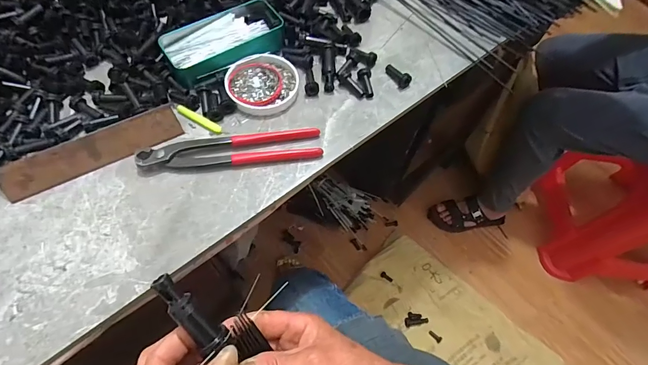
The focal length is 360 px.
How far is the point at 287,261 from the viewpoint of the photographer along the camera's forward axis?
1145 millimetres

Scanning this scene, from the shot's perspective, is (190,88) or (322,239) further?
(322,239)

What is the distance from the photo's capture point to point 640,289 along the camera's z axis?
118.0 cm

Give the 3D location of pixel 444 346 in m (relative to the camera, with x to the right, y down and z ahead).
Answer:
(0.359, 0.489, 1.072)

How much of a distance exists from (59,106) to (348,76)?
35.4 centimetres

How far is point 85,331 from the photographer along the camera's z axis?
318mm

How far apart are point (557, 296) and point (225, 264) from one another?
1.086 m

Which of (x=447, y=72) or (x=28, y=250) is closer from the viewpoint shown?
(x=28, y=250)

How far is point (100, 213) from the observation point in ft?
1.218

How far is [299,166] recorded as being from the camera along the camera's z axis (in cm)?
40.9

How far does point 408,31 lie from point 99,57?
429 millimetres

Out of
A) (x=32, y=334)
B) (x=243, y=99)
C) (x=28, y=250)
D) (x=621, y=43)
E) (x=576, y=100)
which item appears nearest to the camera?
(x=32, y=334)

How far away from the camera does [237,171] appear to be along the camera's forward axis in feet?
1.315

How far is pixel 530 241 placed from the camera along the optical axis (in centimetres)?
143.2

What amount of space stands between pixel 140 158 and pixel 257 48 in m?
0.209

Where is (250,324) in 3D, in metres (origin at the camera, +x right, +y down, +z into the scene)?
(-0.056, 0.109, 0.277)

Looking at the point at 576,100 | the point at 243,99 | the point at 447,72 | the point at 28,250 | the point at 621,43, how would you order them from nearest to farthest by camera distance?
the point at 28,250 < the point at 243,99 < the point at 447,72 < the point at 576,100 < the point at 621,43

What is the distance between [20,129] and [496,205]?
1230mm

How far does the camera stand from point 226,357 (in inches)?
9.71

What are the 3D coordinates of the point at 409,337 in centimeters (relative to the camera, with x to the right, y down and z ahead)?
(25.6, 46.4, 107.7)

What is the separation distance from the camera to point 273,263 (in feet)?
3.724

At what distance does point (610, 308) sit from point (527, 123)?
0.739 m

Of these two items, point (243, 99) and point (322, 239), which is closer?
point (243, 99)
